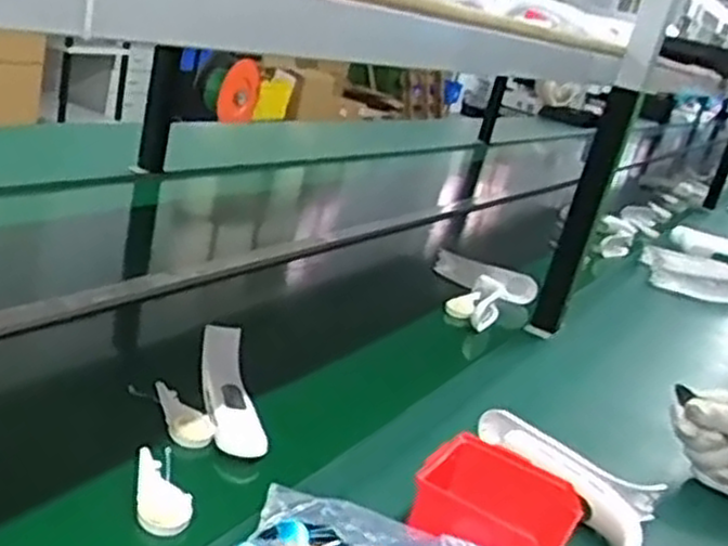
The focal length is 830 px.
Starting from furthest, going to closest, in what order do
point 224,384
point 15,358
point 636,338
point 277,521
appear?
1. point 15,358
2. point 636,338
3. point 224,384
4. point 277,521

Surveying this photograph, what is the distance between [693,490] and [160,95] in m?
1.198

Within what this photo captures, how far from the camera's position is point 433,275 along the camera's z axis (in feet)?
5.117

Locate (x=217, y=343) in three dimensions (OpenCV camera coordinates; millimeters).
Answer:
(-164, 80, 918)

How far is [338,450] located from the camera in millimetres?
1279

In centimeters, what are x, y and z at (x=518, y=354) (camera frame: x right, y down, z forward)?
(23.9, 12.8, 131.3)

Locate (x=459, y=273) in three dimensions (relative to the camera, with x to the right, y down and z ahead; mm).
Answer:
(170, 2, 1504)

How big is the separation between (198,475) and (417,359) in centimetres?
55.3

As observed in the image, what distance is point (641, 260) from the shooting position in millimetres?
1948

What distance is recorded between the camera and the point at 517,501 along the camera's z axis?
0.795 meters

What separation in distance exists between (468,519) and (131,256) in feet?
3.926

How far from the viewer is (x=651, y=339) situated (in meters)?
1.465

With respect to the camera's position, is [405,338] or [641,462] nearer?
[641,462]

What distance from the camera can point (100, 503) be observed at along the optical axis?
721 millimetres

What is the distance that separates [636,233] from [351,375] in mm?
1115

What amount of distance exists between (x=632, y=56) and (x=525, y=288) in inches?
16.53

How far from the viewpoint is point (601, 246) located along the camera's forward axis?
2140 millimetres

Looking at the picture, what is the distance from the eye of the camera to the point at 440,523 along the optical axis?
2.379ft

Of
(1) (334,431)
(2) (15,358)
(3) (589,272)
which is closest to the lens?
(1) (334,431)

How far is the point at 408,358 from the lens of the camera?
128.6 cm

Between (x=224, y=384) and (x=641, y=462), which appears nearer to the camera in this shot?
(x=224, y=384)

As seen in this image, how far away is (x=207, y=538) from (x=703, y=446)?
0.562 m

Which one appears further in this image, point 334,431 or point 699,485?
point 334,431
